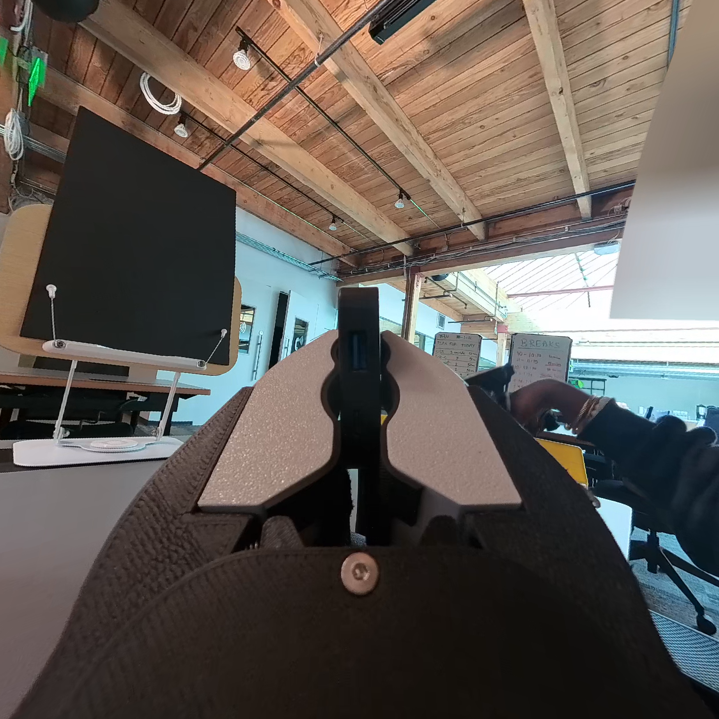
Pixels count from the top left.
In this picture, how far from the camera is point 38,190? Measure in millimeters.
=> About 4874 mm
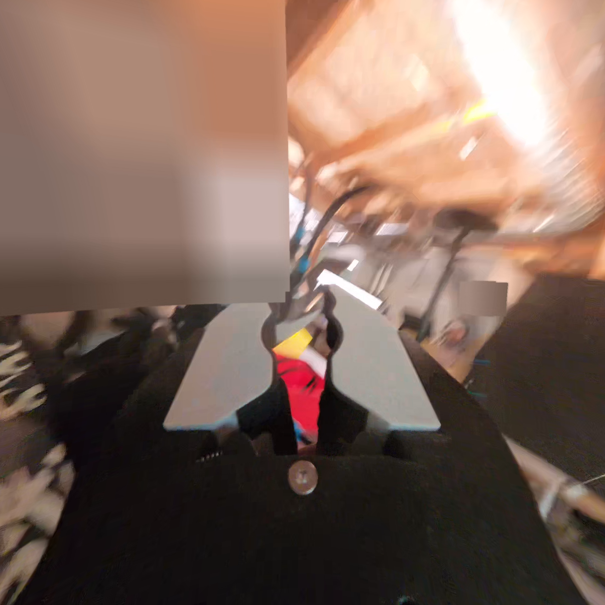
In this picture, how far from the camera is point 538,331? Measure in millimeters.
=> About 579 mm
